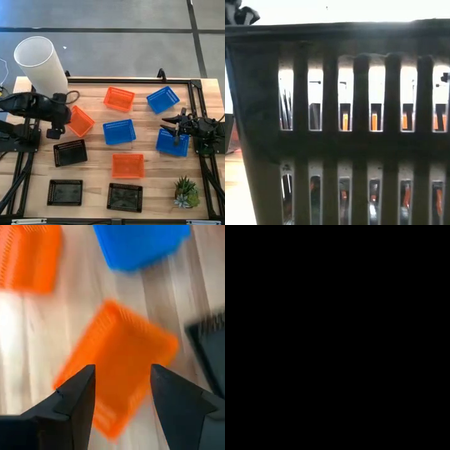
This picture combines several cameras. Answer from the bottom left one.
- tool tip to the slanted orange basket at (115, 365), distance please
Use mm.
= 213
